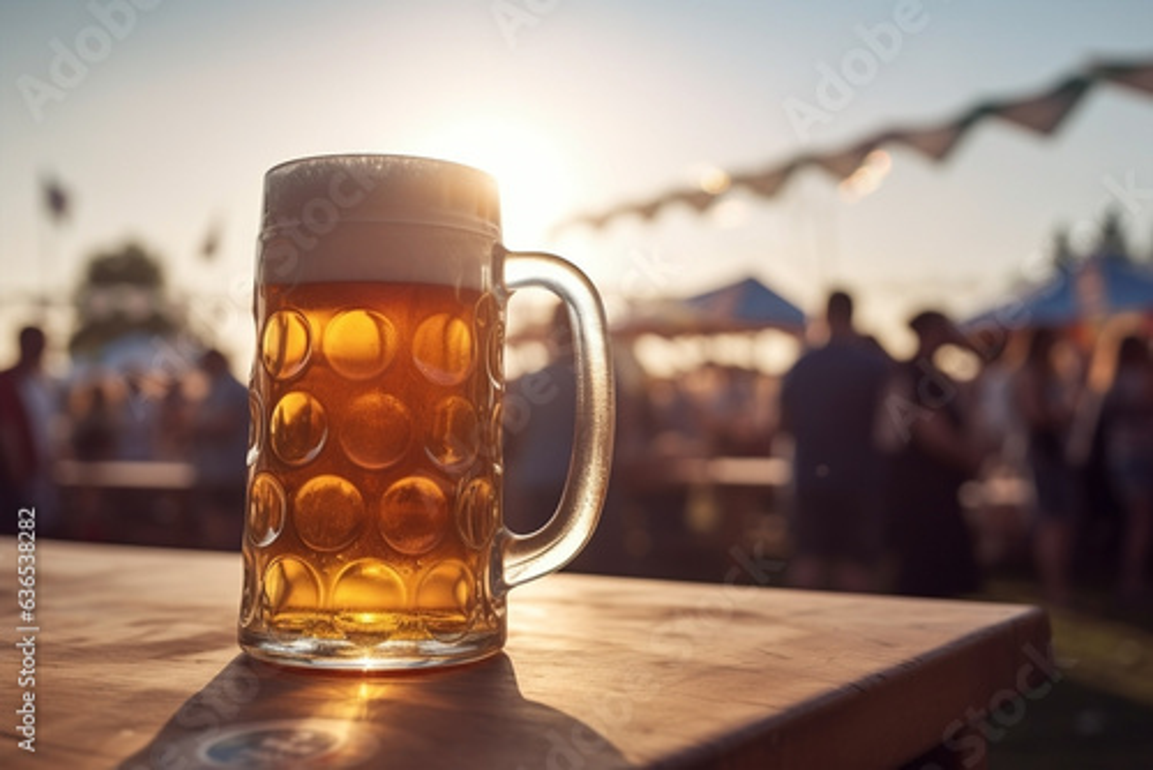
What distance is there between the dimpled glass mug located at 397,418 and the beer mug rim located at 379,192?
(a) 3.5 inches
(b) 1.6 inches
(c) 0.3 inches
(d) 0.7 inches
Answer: (a) 3.5 inches
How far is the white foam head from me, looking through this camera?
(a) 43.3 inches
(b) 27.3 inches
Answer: (b) 27.3 inches
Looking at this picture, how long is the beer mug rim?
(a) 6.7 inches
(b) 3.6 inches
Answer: (b) 3.6 inches
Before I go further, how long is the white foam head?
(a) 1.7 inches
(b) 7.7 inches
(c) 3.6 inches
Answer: (c) 3.6 inches
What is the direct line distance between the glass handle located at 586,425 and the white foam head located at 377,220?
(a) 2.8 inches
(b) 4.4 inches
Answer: (b) 4.4 inches
